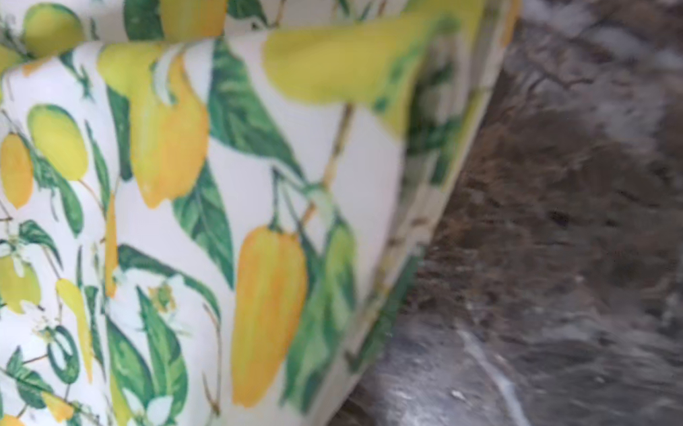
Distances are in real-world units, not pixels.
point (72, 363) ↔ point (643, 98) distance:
172 mm.
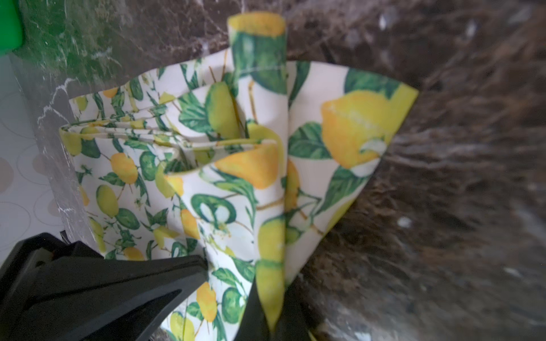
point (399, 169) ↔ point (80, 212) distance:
494 mm.
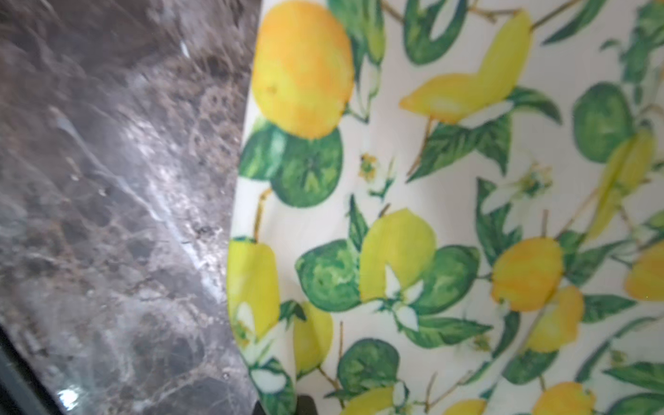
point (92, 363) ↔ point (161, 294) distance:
42 mm.
